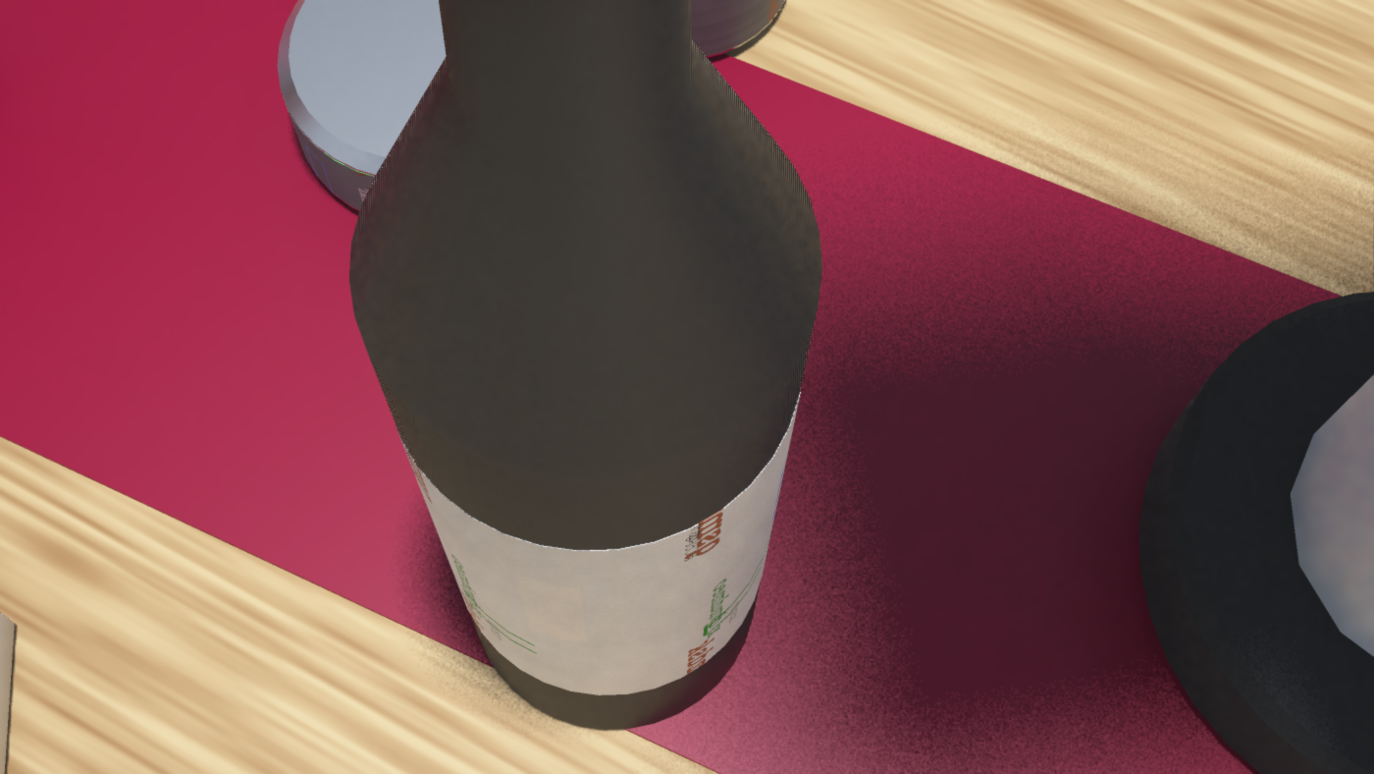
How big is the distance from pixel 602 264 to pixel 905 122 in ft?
0.97

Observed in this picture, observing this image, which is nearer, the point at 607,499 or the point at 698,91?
the point at 698,91

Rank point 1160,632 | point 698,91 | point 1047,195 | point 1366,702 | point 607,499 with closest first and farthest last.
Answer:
point 698,91 < point 607,499 < point 1366,702 < point 1160,632 < point 1047,195

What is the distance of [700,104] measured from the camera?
8.28 inches

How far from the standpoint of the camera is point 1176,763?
0.41 metres

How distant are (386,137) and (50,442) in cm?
12.6

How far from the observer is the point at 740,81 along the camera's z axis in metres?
0.49

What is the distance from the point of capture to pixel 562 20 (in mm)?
175

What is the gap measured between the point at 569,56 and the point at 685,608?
6.42 inches

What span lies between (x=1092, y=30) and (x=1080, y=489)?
0.515 ft

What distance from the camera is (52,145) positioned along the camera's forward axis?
0.48m

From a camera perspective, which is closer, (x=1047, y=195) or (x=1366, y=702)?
(x=1366, y=702)

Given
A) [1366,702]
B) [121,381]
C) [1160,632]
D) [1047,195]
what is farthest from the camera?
[1047,195]

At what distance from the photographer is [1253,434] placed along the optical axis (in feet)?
1.34

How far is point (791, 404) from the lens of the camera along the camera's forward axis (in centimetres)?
27.0

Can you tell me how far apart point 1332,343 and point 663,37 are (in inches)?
11.49

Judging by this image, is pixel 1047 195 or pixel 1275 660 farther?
pixel 1047 195

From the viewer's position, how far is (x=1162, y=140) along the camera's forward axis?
48.8 cm

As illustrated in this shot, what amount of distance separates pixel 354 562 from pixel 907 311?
172mm

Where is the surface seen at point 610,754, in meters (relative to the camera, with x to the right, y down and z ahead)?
(-0.020, 0.095, 0.409)

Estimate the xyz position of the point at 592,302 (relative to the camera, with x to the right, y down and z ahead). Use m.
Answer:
(-0.013, -0.012, 0.217)

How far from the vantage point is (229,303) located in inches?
18.01

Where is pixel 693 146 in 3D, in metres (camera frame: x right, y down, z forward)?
(0.001, -0.032, 0.210)
